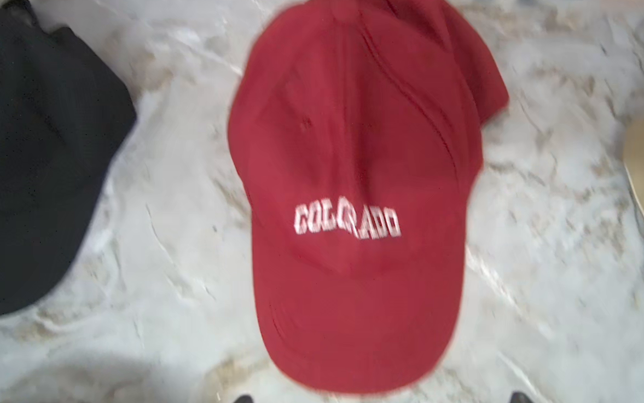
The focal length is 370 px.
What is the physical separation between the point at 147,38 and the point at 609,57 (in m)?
0.422

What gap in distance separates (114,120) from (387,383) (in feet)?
0.961

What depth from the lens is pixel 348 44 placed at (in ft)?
0.661

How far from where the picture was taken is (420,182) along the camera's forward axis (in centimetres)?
22.1

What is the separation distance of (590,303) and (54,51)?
1.411ft

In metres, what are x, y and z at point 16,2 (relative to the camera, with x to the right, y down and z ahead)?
(-0.293, -0.182, 0.417)

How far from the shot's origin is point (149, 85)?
375 mm

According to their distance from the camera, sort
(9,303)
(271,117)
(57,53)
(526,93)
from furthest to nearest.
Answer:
(9,303), (57,53), (526,93), (271,117)

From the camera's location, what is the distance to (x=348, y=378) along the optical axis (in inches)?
10.04

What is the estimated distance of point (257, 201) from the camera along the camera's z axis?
0.273m

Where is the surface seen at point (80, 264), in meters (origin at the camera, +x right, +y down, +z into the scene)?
(-0.199, 0.050, 0.349)

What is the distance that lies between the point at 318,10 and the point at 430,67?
7.3cm

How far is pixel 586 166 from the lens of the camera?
0.853 feet

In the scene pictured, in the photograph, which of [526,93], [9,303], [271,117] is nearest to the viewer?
[271,117]

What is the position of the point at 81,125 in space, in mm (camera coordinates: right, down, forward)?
(-184, -56, 326)

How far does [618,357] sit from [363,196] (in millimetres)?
212

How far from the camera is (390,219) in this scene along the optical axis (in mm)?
225

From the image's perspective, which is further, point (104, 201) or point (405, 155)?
point (104, 201)

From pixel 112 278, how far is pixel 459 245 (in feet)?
0.935

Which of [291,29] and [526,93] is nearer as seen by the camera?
[291,29]

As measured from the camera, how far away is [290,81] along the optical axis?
0.232 m

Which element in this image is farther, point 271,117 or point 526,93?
point 526,93

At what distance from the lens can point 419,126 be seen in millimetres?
218
